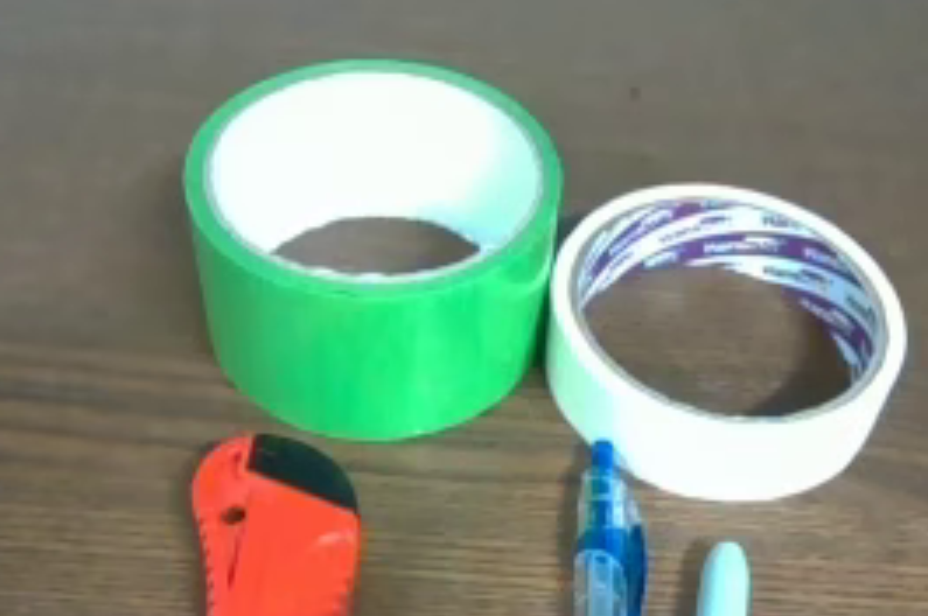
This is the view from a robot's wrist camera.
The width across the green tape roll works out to 0.080 m.
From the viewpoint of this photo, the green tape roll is 0.257 m away.
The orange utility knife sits 0.248 m from the camera.
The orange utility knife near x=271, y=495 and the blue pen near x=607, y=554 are 0.075 m apart.
